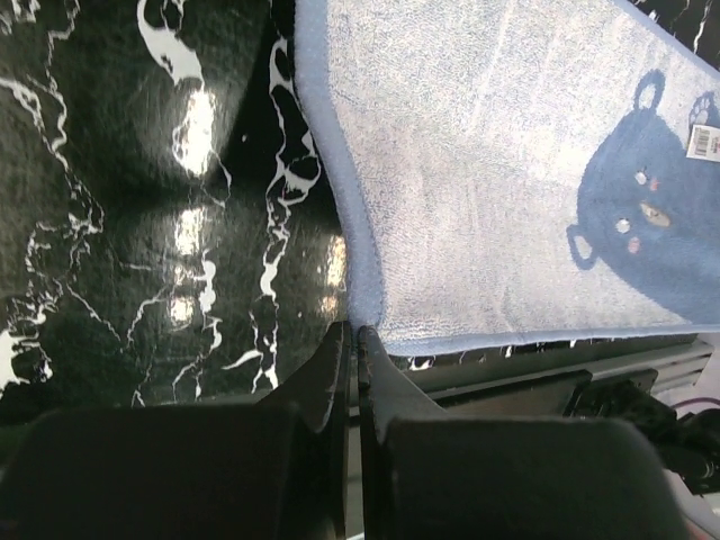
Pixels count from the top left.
what depth is the point at (663, 113) at -> Approximately 0.360 metres
Would the point at (195, 375) be more than 0.6 metres from the camera in this shot? -> No
The point at (583, 388) is how far from the camera? -> Approximately 0.510 metres
Work out which of the point at (514, 504) and the point at (459, 225) is closer to the camera. -> The point at (514, 504)
What's nearer the camera in this picture, the point at (271, 335) or the point at (45, 369)? -> The point at (45, 369)
How far is the point at (271, 335) away from the point at (514, 504)? -> Approximately 0.235 metres
Roughly how far is the point at (583, 388) from the point at (45, 369) in the actual scene? -> Approximately 0.518 metres
